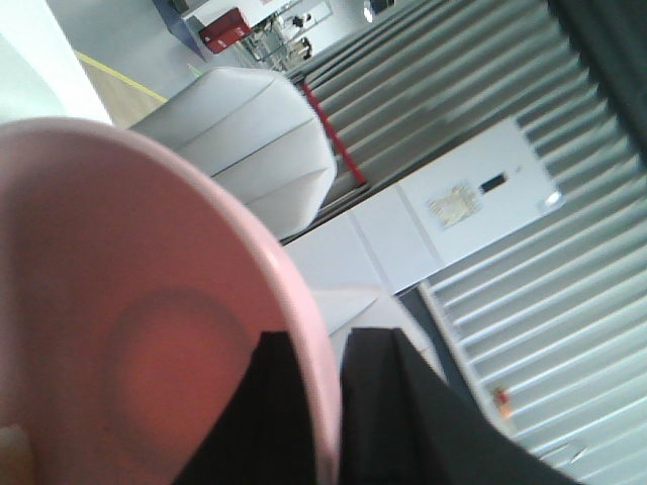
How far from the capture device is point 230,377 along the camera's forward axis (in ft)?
0.471

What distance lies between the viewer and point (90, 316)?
15.0cm

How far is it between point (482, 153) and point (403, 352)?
9.957 ft

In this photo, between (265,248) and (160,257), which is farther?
(160,257)

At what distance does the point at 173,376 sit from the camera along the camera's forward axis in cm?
14.9

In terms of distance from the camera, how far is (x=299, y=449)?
0.237 ft

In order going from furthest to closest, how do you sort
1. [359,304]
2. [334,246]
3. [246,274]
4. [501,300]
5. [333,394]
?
[501,300] > [334,246] > [359,304] > [246,274] > [333,394]

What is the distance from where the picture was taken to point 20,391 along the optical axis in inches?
5.71

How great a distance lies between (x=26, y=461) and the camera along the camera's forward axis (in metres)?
0.142

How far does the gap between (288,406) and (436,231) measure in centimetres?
296.3

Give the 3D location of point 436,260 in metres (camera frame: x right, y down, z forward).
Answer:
(0.684, 0.175, 2.953)

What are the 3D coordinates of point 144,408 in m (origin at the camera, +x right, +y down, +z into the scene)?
(-0.053, 0.053, 0.150)

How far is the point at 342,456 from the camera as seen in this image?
7.8cm

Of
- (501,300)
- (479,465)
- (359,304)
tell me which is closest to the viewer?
(479,465)

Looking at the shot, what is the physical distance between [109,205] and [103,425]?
0.228 feet

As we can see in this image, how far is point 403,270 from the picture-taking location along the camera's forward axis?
2.990 meters

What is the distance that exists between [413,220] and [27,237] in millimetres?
2932

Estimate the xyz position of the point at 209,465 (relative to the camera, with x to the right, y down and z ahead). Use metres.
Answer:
(-0.015, 0.032, 0.069)

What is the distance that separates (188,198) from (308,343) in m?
0.056

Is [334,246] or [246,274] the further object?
[334,246]

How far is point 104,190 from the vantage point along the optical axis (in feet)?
0.410

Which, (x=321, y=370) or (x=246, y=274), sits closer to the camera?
(x=321, y=370)

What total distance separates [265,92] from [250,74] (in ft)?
0.219
